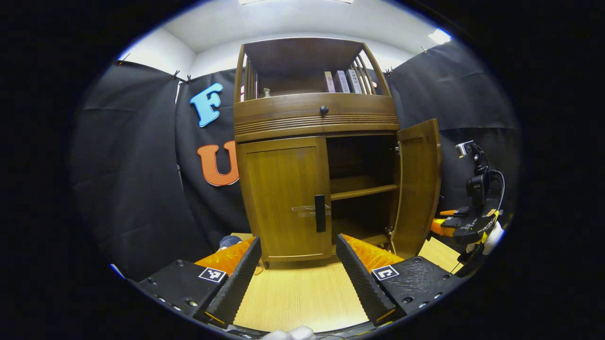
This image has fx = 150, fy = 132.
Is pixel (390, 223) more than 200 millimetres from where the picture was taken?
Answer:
Yes.
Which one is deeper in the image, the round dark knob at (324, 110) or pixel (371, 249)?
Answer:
The round dark knob at (324, 110).
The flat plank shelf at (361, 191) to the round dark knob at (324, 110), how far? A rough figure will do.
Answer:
321 millimetres.
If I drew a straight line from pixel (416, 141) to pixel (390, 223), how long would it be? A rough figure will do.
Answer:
390 millimetres.
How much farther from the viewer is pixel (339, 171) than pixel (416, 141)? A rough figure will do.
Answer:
446 millimetres.
